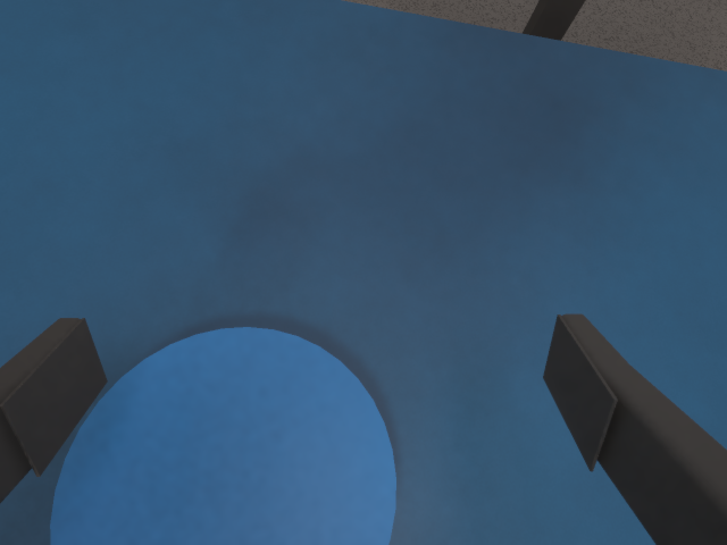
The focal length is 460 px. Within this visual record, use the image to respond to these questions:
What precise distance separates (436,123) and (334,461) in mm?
154

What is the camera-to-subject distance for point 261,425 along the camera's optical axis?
144mm

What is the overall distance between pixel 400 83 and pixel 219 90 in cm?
8.4

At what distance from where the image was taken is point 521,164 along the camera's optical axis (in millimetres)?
213

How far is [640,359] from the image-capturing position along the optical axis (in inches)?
7.05

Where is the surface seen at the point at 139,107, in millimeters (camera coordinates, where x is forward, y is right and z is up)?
(193, -93, 69)

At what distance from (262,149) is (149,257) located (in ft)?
0.210

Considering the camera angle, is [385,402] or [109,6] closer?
[385,402]

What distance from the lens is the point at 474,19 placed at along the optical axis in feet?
5.278

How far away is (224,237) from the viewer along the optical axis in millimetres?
173

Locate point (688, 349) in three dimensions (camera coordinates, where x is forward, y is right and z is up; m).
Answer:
(0.184, 0.131, -0.031)

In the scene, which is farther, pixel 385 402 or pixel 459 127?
pixel 459 127

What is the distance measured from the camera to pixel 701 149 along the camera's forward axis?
0.779ft

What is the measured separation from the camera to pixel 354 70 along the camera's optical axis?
22.2cm

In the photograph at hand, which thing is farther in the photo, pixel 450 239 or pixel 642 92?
pixel 642 92

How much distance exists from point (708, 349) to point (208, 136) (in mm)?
223

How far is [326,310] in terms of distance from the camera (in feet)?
0.549
